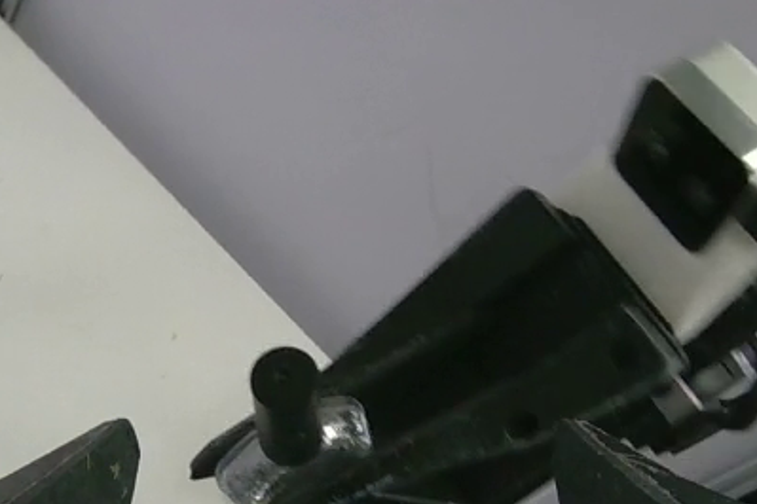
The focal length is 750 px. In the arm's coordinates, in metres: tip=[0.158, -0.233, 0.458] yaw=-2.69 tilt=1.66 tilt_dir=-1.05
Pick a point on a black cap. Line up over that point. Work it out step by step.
Black cap: pixel (285, 370)
Where the gripper would land: below the picture
Error right in the picture ≈ -0.013 m
Error up in the picture ≈ 0.012 m
Picture right, in the arm's axes = (cos(yaw), sin(yaw)) = (cos(-2.69), sin(-2.69)) = (-0.900, -0.436)
Picture up, in the arm's axes = (-sin(yaw), cos(yaw)) = (0.436, -0.900)
Move = error right × picture right + error up × picture up = -0.013 × (-0.900, -0.436) + 0.012 × (0.436, -0.900) = (0.017, -0.005) m
Target = tip + move = (0.158, -0.233) + (0.017, -0.005) = (0.175, -0.238) m
Length of the move = √(0.017² + (-0.005)²) = 0.018 m
Lined up before moving (within 0.02 m)? 0.018 < 0.02, so yes
